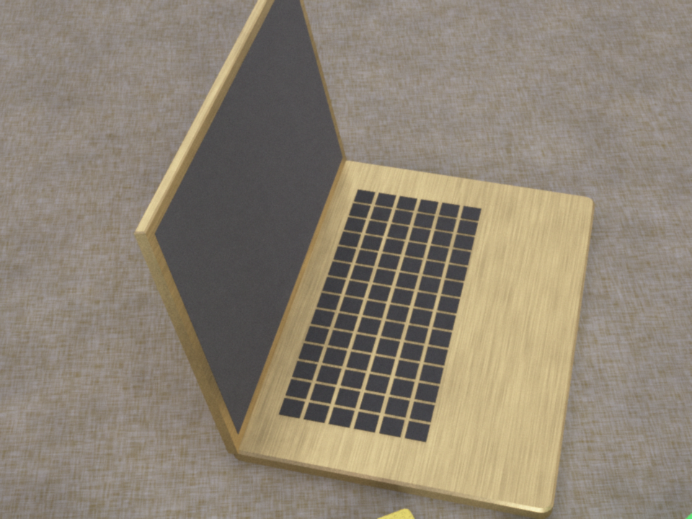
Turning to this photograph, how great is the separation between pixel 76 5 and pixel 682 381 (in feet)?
2.52

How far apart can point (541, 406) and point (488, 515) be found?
3.93 inches

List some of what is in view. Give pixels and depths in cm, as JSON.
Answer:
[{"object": "laptop", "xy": [364, 293], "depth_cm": 101.3}]

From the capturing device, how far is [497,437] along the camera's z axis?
0.91m

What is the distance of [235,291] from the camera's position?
0.89 metres

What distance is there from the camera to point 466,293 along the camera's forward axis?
1.01 metres

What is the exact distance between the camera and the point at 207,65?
1.27 m

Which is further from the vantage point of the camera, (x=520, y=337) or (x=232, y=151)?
(x=520, y=337)

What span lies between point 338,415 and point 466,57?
498mm

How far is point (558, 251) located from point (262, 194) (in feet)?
0.88

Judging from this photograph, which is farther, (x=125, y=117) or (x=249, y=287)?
(x=125, y=117)

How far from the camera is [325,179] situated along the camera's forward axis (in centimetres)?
108.2

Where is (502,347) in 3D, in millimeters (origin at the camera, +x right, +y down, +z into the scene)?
(122, 69, 972)

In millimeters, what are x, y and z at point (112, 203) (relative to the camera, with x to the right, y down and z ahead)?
(-209, -50, 1112)

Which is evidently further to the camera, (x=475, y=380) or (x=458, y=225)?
(x=458, y=225)

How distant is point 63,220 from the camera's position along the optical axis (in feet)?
3.59

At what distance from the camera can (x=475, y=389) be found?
3.086 feet

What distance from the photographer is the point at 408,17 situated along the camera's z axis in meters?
1.33
